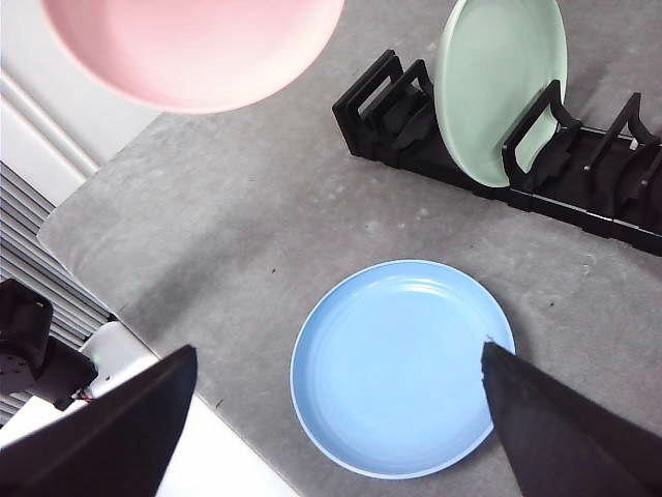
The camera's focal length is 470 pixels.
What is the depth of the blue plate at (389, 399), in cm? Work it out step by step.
Real span ≈ 19.8 cm
Edges: (368, 475), (428, 262)
Apparent span = √((428 − 368)² + (475 − 262)²) = 221 px
Distance = focal length × real span ÷ apparent span = 470 × 19.8 ÷ 221 = 42.1 cm
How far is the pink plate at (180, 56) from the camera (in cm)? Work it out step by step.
Real span ≈ 16.0 cm
Edges: (74, 56), (317, 56)
Apparent span = 317 − 74 = 243 px
Distance = focal length × real span ÷ apparent span = 470 × 16.0 ÷ 243 = 30.9 cm
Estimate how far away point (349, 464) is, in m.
0.369
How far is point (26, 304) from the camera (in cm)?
46.8
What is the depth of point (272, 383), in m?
0.465
